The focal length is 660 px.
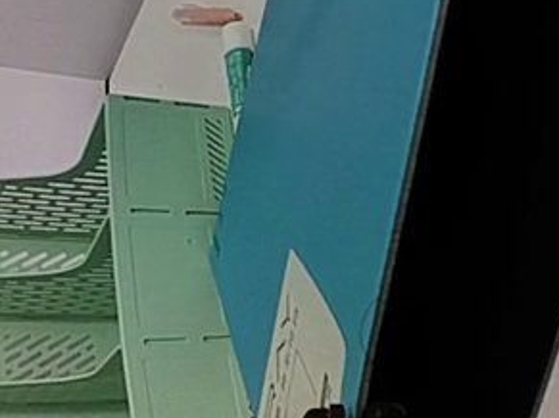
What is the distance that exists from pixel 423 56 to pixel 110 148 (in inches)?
12.68

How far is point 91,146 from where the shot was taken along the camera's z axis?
45.5 centimetres

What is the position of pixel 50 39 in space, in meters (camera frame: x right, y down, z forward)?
(-0.292, -0.204, 0.773)

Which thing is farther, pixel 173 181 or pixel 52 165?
pixel 52 165

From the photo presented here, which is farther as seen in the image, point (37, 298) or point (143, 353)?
point (37, 298)

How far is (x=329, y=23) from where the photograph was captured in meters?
0.163

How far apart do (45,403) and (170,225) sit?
0.950 feet

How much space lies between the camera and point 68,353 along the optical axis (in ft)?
1.960

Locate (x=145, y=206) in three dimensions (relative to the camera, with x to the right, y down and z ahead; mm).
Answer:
(-81, -1, 390)

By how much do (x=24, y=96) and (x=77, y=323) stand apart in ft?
1.137

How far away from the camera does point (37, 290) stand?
1.689 feet

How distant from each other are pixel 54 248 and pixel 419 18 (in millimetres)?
569

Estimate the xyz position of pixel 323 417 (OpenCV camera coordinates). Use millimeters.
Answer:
(6, 31, 93)

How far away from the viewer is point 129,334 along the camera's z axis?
1.169 feet

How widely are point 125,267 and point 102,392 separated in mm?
228

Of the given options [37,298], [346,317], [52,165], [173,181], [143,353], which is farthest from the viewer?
[52,165]

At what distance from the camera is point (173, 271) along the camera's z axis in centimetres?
38.2

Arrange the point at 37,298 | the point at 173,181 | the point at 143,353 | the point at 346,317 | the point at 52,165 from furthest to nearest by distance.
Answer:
the point at 52,165 → the point at 37,298 → the point at 173,181 → the point at 143,353 → the point at 346,317

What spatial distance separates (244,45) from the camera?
0.407 metres

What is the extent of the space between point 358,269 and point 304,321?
3.3cm

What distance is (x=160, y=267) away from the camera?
0.379 meters

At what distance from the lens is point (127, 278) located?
1.207 ft
